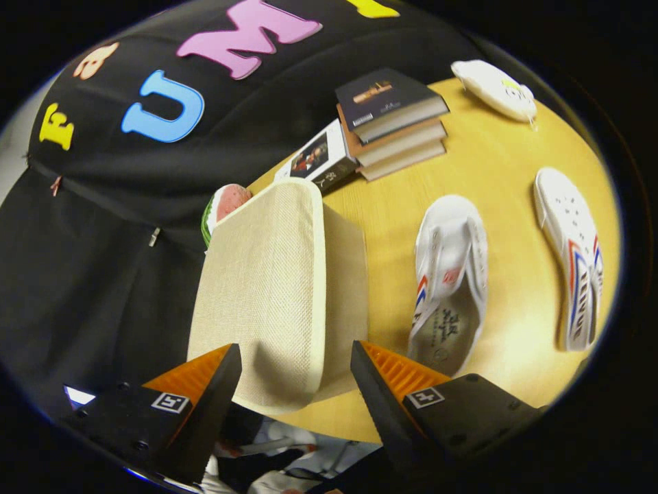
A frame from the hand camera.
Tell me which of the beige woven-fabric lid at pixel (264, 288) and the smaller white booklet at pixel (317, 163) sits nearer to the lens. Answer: Pretty sure it's the beige woven-fabric lid.
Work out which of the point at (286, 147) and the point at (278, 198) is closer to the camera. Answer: That would be the point at (278, 198).
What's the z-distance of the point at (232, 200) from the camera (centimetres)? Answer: Somewhere near 64.0 centimeters.
